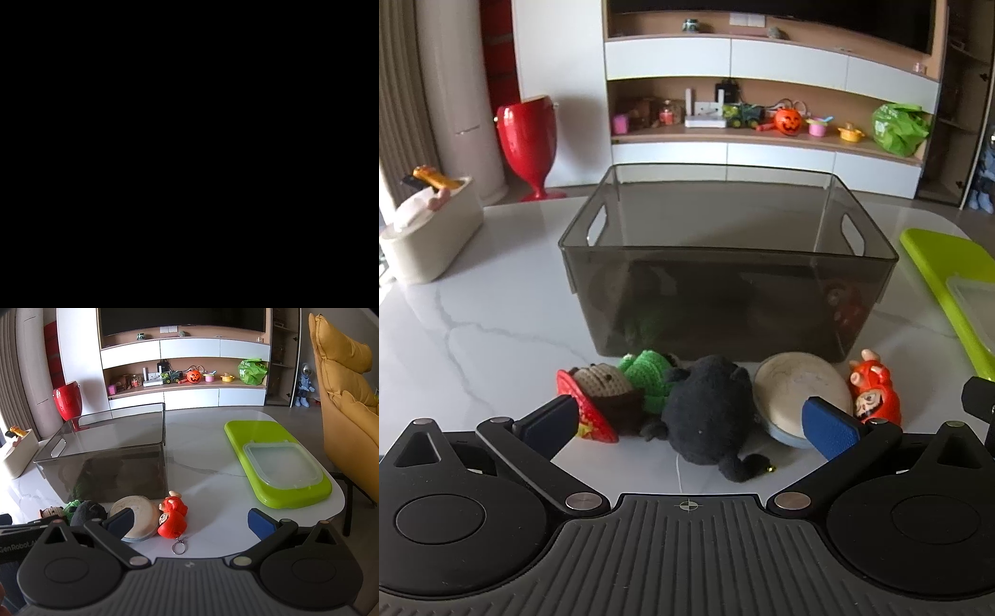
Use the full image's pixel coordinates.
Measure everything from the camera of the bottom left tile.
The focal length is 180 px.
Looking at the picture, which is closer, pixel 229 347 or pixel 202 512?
pixel 202 512

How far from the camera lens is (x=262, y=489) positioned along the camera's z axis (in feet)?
1.204

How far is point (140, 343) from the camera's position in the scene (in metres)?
1.330

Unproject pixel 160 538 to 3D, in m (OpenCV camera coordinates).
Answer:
(-0.061, 0.129, 0.306)

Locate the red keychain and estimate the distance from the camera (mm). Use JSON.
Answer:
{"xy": [172, 519], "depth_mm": 286}

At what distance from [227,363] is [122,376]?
1.243m

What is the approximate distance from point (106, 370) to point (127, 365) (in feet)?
0.879

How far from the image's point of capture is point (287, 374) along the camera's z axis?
1.820 meters

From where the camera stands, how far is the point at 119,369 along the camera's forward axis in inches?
66.02

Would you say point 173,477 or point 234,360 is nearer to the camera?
point 173,477

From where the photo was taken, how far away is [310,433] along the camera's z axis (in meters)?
1.553

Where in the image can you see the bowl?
[135, 514]

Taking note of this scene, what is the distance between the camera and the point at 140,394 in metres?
1.694

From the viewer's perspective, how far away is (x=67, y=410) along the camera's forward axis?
49.71 inches

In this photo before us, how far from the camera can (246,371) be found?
173.5cm

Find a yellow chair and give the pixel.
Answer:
(348, 402)

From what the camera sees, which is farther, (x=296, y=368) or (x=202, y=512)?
(x=296, y=368)

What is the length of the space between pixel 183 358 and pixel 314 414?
1919mm

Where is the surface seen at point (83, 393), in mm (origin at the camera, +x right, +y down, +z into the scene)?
(-1188, -824, 1498)

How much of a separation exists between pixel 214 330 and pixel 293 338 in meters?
0.996

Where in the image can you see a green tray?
(277, 455)
